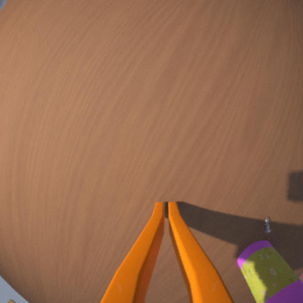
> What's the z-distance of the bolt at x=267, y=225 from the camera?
12.7 centimeters or so.
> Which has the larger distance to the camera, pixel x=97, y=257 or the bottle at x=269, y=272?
Pixel x=97, y=257.
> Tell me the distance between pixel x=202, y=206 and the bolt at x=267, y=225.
I'd say 9.1 centimeters.
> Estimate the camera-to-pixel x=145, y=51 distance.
13.0 centimeters or so.
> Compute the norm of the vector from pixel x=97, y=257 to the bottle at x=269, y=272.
Close to 21.0 centimeters.
